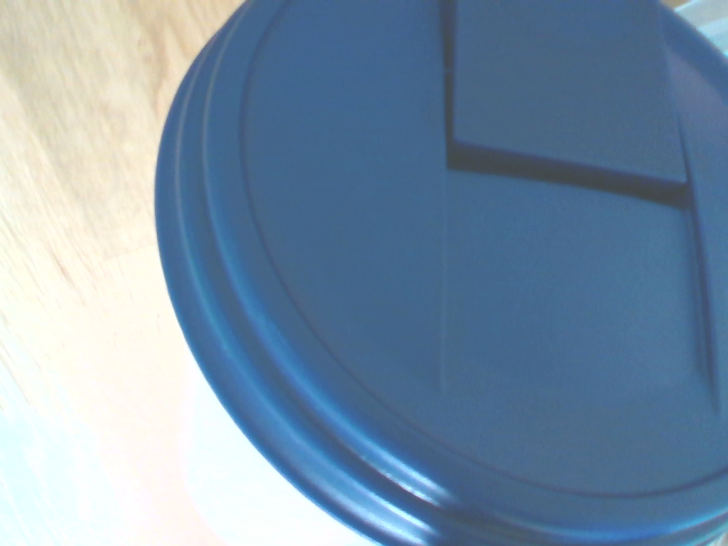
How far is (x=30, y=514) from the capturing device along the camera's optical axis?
415mm

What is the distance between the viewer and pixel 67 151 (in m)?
0.32

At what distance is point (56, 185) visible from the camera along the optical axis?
12.91 inches

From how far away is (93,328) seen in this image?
36.8 cm

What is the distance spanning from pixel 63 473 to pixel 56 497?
19 mm

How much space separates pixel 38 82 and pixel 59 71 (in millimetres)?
11

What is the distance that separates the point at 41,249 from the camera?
34.1cm

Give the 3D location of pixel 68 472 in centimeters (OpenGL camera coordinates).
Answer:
(-17.3, -11.6, -40.8)

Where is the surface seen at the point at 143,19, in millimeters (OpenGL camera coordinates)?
(-95, 110, -301)

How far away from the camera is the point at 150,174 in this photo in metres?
0.34

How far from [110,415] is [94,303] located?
75mm

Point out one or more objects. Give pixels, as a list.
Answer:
- dark blue lid [455,262]

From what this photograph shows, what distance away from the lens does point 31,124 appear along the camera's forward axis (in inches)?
12.30

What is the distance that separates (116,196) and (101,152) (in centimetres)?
2.2

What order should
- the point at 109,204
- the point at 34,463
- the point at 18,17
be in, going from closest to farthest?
the point at 18,17, the point at 109,204, the point at 34,463

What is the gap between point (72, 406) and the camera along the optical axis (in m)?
0.39

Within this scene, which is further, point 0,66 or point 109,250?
point 109,250

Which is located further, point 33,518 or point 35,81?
point 33,518
